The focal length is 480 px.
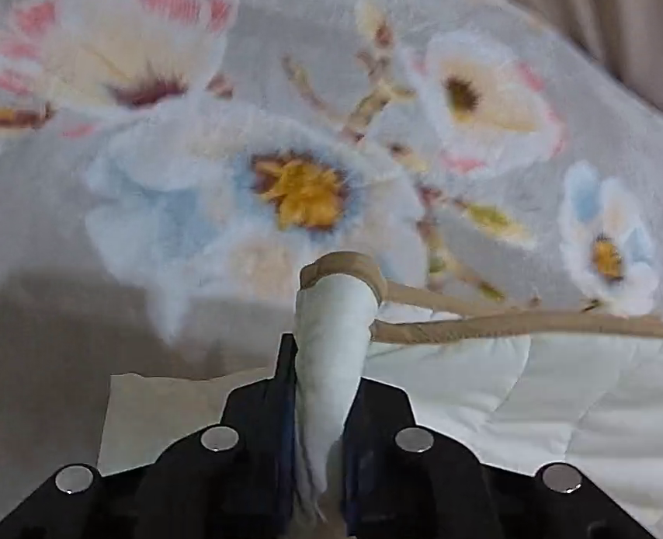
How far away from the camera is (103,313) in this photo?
0.728 feet

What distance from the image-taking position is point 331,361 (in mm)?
101

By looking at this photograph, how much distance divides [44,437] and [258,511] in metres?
0.17

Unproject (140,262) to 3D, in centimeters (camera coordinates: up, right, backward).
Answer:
(0.3, -10.2, -24.2)

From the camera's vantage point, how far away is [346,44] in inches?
14.38

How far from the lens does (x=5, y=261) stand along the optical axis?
0.681ft

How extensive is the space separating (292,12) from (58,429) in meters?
0.35

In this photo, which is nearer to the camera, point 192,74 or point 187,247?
point 187,247

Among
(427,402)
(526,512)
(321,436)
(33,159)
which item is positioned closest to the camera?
(526,512)

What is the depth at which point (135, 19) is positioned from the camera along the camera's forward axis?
0.30 metres

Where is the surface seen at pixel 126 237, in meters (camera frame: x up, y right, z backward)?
(0.016, -0.112, -0.244)

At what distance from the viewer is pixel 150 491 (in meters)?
0.07

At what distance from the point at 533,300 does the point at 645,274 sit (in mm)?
192

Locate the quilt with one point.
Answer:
(334, 323)

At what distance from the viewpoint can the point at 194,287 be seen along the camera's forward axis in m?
0.25

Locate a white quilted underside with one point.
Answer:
[590, 416]

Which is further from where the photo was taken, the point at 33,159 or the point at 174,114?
the point at 174,114

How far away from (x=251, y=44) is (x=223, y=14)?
0.04 meters

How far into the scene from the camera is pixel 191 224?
265 millimetres
